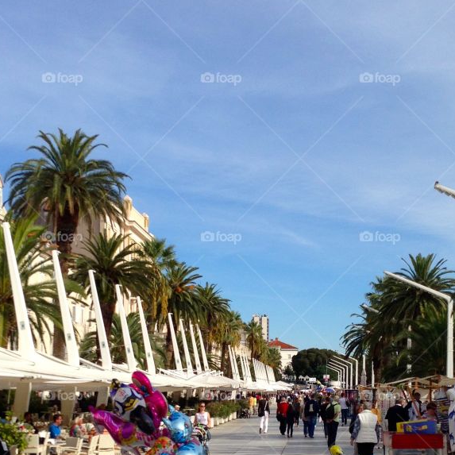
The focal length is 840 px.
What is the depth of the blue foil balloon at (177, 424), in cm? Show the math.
Endpoints: (178, 411), (178, 444)
Real size: about 32.1 cm
Size in pixels = 444 - 411 = 33 px
Distance = focal length * real size / size in pixels = 840 * 32.1 / 33 = 817.1 cm
